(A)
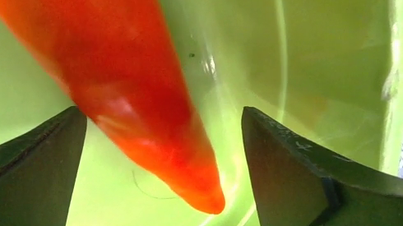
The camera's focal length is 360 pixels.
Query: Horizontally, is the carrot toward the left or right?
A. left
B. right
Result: A. left
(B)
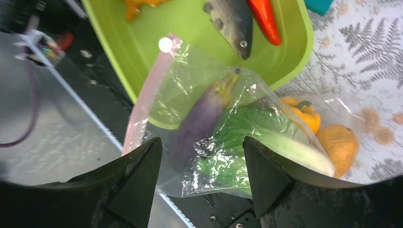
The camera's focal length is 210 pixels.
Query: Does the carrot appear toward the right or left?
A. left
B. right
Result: B. right
